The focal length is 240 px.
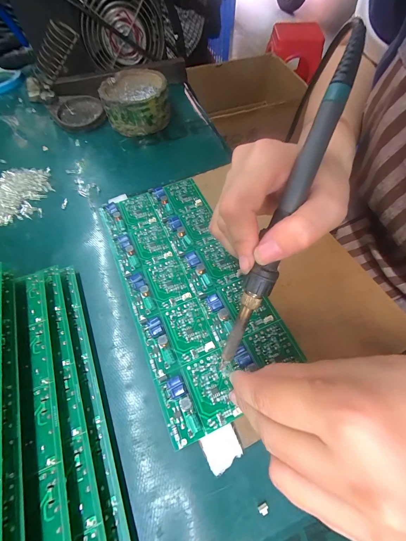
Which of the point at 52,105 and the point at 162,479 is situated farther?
the point at 52,105

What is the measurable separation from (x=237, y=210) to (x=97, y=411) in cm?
16.3

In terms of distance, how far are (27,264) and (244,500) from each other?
0.262 metres

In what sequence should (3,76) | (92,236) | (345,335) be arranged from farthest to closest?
(3,76) > (92,236) > (345,335)

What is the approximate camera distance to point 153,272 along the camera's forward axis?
0.218m

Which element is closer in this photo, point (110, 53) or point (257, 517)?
point (257, 517)

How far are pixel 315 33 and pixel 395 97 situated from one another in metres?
1.538

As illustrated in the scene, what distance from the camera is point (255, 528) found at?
0.145m

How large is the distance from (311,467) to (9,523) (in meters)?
0.146

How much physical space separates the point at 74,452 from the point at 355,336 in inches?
8.46

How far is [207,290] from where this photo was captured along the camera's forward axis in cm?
20.9

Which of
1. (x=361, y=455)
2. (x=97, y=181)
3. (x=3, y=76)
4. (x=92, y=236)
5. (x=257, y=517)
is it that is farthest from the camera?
(x=3, y=76)

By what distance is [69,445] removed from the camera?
0.150m

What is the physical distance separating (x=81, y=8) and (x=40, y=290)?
35.4 centimetres

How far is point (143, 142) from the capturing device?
334mm

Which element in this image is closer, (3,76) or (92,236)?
(92,236)

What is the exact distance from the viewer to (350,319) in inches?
8.05

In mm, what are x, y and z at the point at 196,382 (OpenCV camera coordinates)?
(-5, 80, 172)

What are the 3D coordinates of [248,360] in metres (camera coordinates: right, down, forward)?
(0.033, 0.065, 0.174)

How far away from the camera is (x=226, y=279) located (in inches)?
8.39

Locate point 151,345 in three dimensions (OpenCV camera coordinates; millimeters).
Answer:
(-40, 58, 186)

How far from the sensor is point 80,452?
0.487ft

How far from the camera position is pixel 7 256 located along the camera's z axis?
24.2 cm
